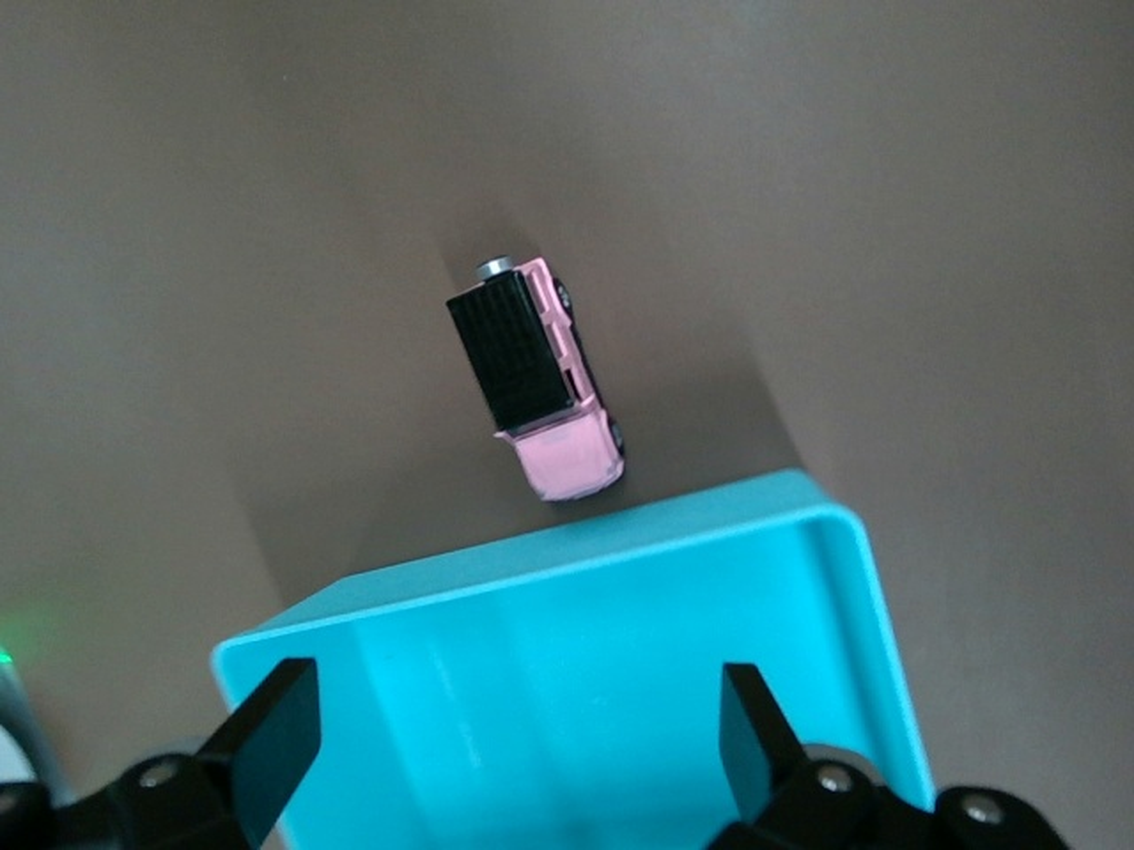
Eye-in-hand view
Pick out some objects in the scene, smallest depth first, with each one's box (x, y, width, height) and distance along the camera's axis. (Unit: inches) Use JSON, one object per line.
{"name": "pink toy car", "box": [447, 257, 177, 244], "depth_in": 13.3}
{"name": "blue plastic bin", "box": [214, 471, 720, 379], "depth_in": 16.4}

